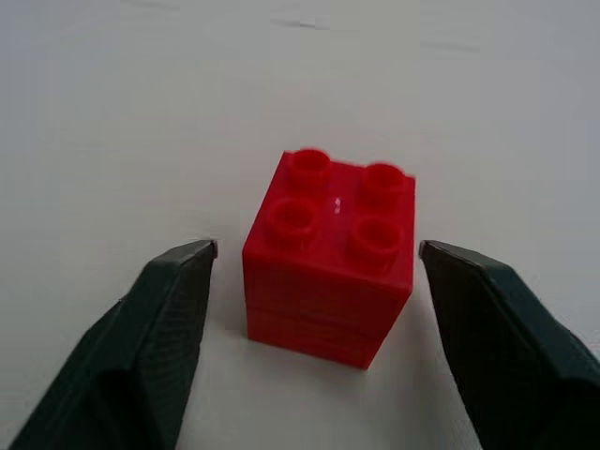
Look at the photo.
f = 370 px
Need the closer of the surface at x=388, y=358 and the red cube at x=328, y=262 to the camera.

The red cube at x=328, y=262.

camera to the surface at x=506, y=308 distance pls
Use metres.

0.063 m.

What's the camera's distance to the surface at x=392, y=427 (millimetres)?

87 mm.

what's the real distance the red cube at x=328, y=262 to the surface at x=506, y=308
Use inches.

1.3 in.

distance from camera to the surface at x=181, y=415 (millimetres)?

73 mm.

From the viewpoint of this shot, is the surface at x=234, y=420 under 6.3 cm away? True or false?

False.

